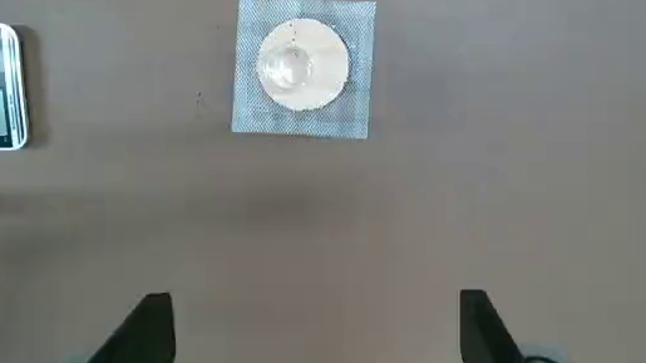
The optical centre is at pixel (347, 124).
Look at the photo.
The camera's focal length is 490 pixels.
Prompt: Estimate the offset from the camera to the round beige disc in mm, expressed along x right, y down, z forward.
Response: (-40, -55, 436)

